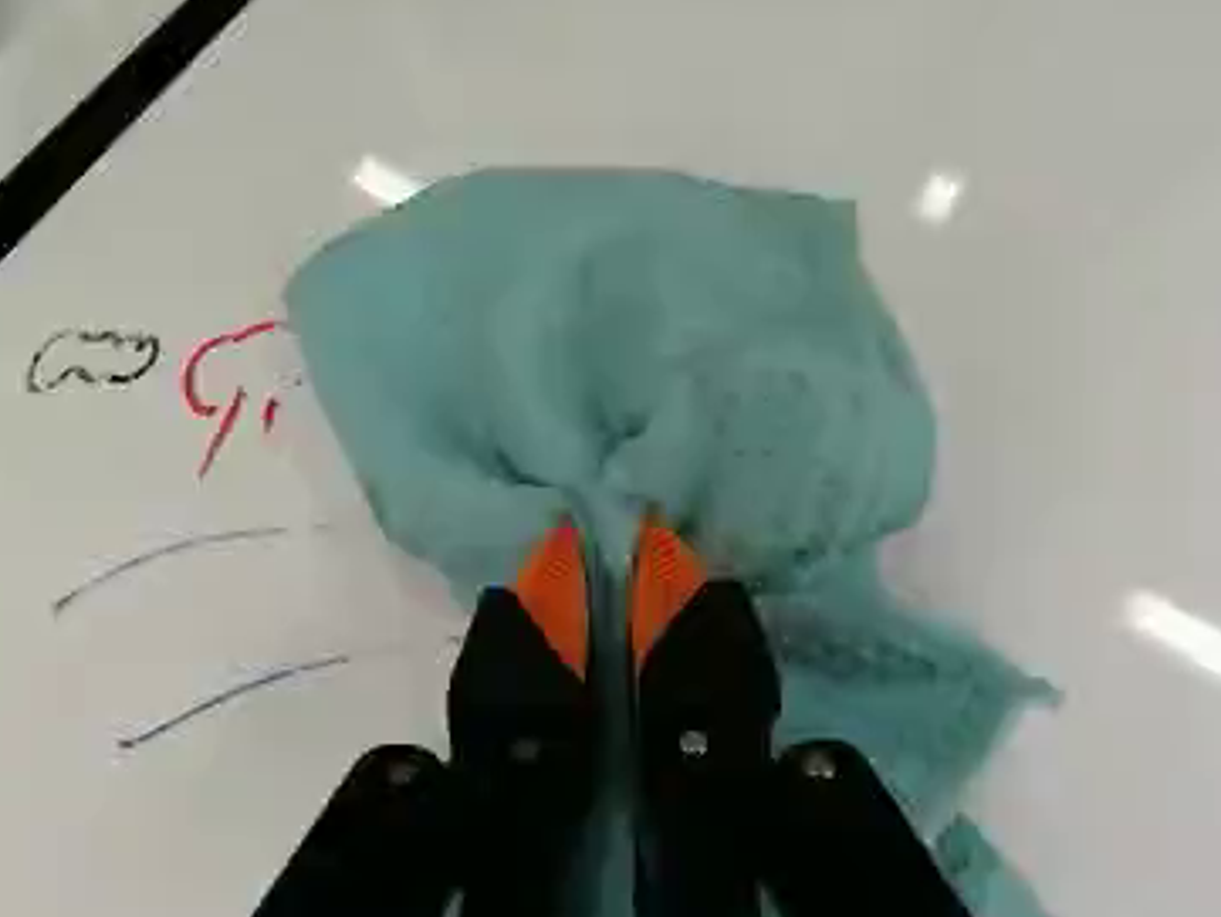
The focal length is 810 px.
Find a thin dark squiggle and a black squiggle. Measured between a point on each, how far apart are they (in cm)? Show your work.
Thin dark squiggle: pixel (336, 661), depth ≈ 21.3 cm
Black squiggle: pixel (72, 356), depth ≈ 24.1 cm
Gap in the image plane ≈ 12.1 cm
Depth gap = 24.1 − 21.3 = 2.8 cm
Total distance = √(gap in the image plane² + depth gap²) = √(12.1² + 2.8²) = 12.4 cm
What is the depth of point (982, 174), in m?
0.267
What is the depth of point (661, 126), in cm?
27.3
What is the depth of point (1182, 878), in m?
0.196
